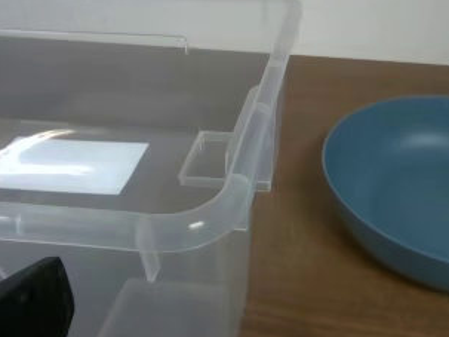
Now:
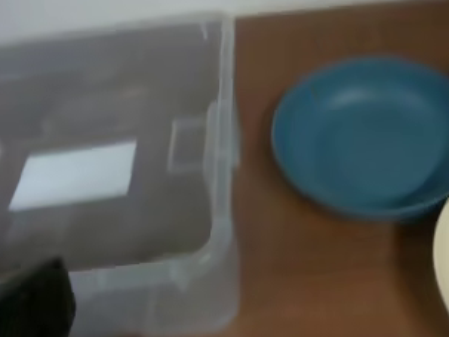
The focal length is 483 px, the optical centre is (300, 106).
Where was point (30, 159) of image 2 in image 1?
[19, 138]
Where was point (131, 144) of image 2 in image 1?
[141, 145]
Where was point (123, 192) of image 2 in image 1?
[115, 191]
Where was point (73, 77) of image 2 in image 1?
[99, 48]
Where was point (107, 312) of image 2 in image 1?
hidden
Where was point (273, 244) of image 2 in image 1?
[297, 295]
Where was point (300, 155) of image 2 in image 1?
[353, 188]
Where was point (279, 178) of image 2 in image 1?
[320, 216]
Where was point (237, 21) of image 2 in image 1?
[298, 58]
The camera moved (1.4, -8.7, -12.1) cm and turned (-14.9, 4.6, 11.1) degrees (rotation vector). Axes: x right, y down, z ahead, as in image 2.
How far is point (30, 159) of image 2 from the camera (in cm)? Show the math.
Same point in image 1: (19, 138)
Lens distortion: small
Without the rotation = (19, 138) rotated by (14.9, -4.6, -11.1) degrees = (-36, 71)
Disparity in y = 71 - 159 = -88 px
Pixels from centre = 71 - 106 = -35 px
Depth = (focal length * move down - pixels from centre * move ahead) / disparity = (483 * (-8.7) - (-35) * (-12.1)) / (-88) = (-4202.1 - 423.5) / (-88) = -4625.6 / (-88) = 52.6 cm
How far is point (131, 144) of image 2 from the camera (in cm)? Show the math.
Same point in image 1: (141, 145)
Lens distortion: small
Without the rotation = (141, 145) rotated by (14.9, -4.6, -11.1) degrees = (95, 54)
Disparity in y = 54 - 144 = -90 px
Pixels from centre = 54 - 106 = -52 px
Depth = (focal length * move down - pixels from centre * move ahead) / disparity = (483 * (-8.7) - (-52) * (-12.1)) / (-90) = (-4202.1 - 629.2) / (-90) = -4831.3 / (-90) = 53.7 cm
